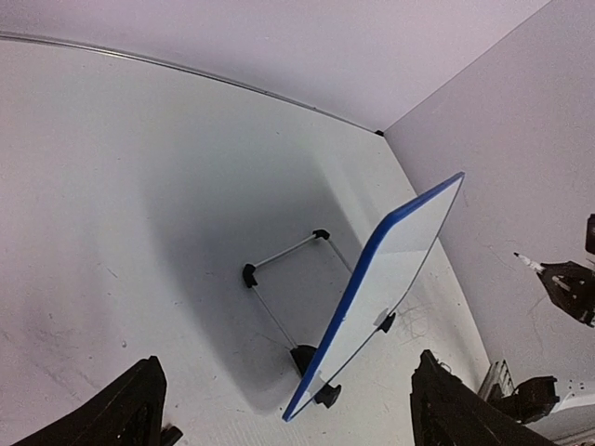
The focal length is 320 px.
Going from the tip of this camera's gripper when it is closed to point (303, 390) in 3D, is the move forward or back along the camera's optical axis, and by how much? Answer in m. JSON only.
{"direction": "forward", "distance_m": 0.116}

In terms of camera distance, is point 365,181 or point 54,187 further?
point 365,181

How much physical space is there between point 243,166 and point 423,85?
60.9cm

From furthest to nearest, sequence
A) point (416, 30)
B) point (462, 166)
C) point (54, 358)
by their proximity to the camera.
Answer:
point (462, 166) → point (416, 30) → point (54, 358)

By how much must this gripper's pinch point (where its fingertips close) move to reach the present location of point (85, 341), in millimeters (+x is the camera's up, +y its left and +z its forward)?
(-42, 155, 100)

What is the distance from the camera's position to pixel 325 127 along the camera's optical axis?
2.105 feet

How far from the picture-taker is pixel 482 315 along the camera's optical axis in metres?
0.70

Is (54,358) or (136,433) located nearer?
(136,433)

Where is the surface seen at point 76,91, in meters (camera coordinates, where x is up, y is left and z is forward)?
(0.147, 0.248, 0.292)

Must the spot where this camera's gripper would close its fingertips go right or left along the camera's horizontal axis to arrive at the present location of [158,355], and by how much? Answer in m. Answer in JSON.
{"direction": "left", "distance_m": 0.107}

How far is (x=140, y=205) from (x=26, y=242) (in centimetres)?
11.8

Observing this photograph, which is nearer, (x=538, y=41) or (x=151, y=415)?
(x=151, y=415)

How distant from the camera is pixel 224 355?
0.869 ft

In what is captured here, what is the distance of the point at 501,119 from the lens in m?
0.67

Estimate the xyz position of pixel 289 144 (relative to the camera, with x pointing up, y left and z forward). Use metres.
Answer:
(0.121, 0.000, 0.518)

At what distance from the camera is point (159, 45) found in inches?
16.42

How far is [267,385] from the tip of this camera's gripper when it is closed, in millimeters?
212

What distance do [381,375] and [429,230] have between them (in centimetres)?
21.8

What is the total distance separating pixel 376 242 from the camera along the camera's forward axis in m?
0.15

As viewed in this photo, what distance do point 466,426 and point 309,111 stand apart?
638 mm

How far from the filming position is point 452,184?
0.29 meters

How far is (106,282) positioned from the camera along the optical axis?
229mm

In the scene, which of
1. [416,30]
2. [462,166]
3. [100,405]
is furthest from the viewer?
[462,166]

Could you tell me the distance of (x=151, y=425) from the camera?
0.256ft

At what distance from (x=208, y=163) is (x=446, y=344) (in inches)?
21.14

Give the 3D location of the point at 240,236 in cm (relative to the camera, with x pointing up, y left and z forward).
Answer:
(-2.1, 5.5, 35.1)

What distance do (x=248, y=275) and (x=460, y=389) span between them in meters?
0.27
